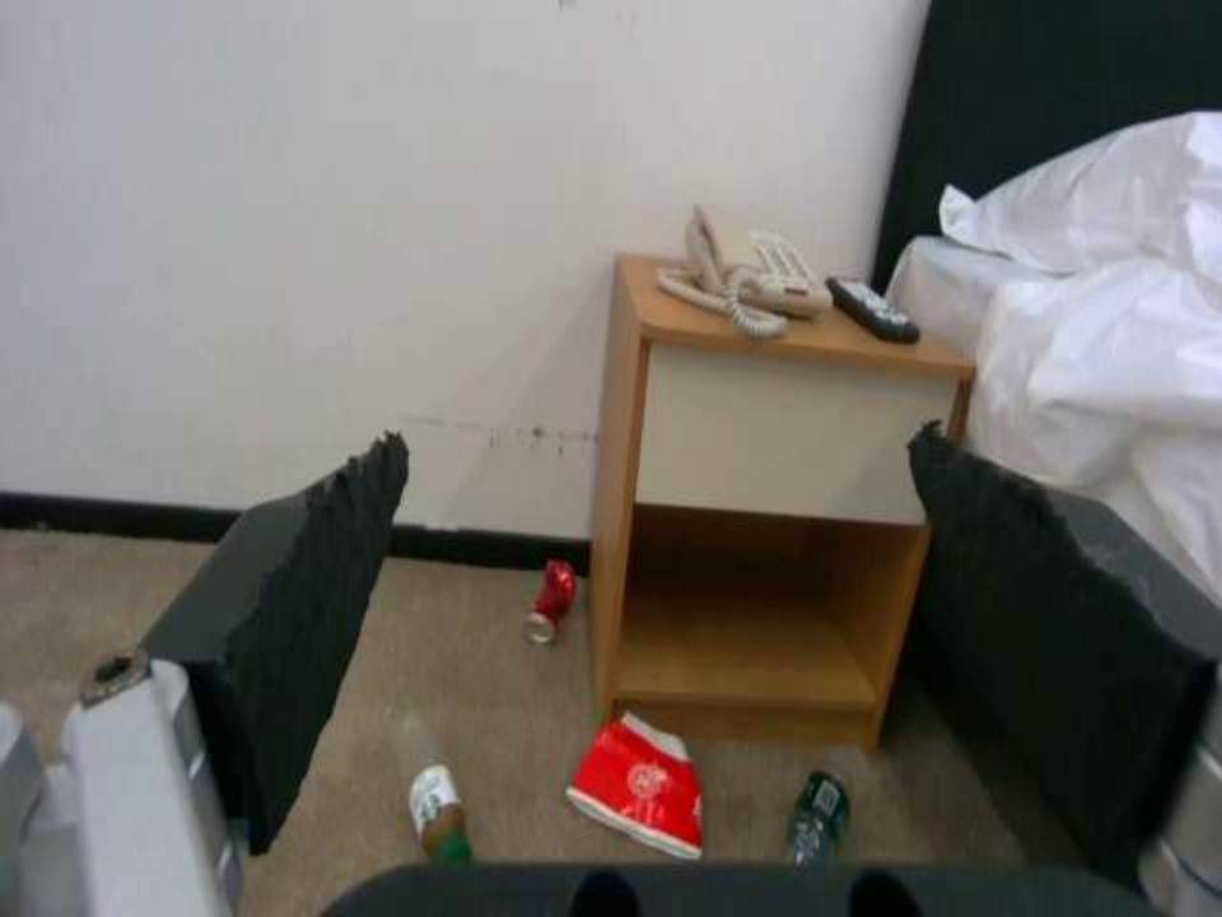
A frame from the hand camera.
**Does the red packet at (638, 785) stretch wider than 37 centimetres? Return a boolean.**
False

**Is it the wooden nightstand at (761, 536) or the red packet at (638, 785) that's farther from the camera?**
The wooden nightstand.

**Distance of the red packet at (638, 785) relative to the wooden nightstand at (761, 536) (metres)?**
0.461 metres.

